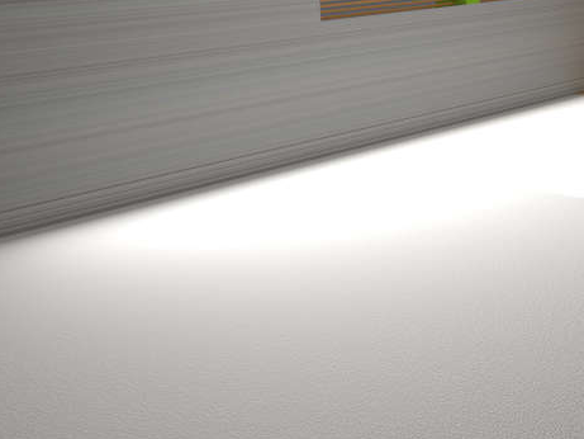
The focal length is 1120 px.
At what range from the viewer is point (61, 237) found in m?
4.17

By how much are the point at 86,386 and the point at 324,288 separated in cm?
88

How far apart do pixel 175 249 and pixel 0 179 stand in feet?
2.72

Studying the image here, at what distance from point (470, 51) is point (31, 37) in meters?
2.98

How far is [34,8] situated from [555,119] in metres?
3.18

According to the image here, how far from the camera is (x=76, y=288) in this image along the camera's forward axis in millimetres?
3439

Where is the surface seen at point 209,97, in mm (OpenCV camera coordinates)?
(-364, -542, 4969)

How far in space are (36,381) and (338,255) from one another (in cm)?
124

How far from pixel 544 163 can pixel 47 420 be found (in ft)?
10.2

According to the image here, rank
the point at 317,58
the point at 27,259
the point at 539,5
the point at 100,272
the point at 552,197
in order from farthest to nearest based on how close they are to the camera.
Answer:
the point at 539,5 > the point at 317,58 > the point at 552,197 > the point at 27,259 > the point at 100,272

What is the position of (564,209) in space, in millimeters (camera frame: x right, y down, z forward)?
(980, -34, 4003)

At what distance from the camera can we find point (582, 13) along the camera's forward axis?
289 inches

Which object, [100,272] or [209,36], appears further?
[209,36]

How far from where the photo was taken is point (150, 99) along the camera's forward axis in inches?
186

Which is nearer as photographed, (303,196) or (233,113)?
(303,196)

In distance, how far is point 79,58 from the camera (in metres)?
4.44

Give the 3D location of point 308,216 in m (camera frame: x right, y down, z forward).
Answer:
(0.06, -0.01, 4.22)

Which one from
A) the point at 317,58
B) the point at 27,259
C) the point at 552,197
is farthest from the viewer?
the point at 317,58

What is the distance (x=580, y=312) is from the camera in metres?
2.83

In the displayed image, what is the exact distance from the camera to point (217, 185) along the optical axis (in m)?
5.00

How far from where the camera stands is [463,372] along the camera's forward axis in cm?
248

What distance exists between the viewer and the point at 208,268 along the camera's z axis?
3.56 m

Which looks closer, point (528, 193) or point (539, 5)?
point (528, 193)
